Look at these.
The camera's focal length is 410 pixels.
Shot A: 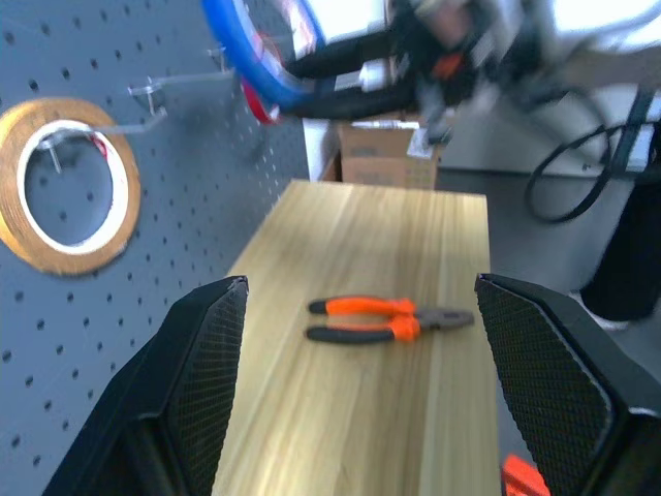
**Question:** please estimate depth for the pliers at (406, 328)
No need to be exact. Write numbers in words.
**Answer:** thirty-nine centimetres

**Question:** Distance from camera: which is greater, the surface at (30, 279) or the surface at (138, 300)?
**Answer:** the surface at (138, 300)

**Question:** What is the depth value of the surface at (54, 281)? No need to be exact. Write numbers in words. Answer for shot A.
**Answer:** twenty-seven centimetres

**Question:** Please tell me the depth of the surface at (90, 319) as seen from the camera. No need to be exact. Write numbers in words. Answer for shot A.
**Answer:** thirty centimetres

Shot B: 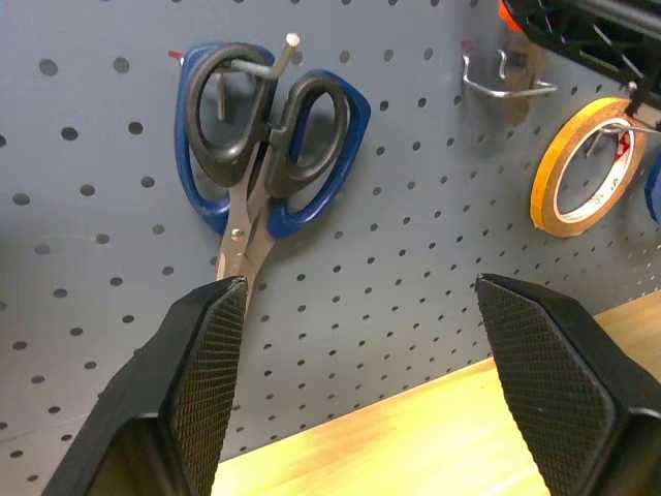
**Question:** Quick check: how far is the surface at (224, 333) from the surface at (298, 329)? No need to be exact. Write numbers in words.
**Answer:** twenty-one centimetres

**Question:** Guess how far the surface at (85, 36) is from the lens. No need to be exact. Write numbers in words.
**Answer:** sixteen centimetres

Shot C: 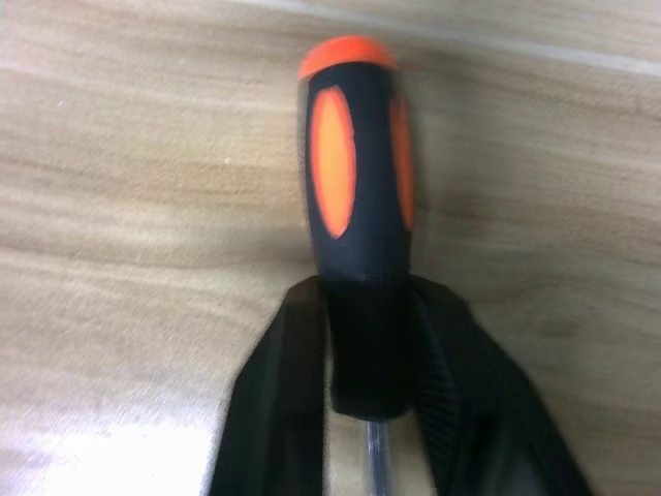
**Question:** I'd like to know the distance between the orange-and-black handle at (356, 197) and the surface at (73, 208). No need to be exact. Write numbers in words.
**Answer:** eight centimetres

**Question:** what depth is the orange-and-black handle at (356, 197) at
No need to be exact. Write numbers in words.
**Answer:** eight centimetres

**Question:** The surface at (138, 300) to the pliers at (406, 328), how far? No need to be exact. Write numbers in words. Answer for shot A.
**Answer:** twenty-four centimetres

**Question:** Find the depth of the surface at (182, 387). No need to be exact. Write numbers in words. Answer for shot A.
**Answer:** six centimetres

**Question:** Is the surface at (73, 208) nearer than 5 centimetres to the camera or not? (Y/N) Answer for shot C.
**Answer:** N

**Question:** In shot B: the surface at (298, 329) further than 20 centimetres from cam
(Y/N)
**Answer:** Y

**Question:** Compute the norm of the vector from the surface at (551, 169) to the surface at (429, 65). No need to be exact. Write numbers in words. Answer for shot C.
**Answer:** five centimetres

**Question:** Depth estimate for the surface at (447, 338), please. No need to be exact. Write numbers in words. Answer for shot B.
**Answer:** thirty-seven centimetres

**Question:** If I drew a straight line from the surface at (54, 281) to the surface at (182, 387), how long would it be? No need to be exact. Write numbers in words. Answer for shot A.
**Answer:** twenty-six centimetres

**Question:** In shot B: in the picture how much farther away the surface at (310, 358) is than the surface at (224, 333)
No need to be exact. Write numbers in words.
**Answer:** twenty-three centimetres

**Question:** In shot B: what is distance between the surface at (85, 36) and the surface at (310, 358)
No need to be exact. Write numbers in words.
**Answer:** twenty-four centimetres

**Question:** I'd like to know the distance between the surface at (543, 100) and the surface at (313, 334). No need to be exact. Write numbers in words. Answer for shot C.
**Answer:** ten centimetres

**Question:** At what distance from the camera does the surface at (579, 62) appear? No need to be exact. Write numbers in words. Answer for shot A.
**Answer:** twenty-three centimetres

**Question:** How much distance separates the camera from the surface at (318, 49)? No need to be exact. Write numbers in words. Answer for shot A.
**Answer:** twenty-six centimetres

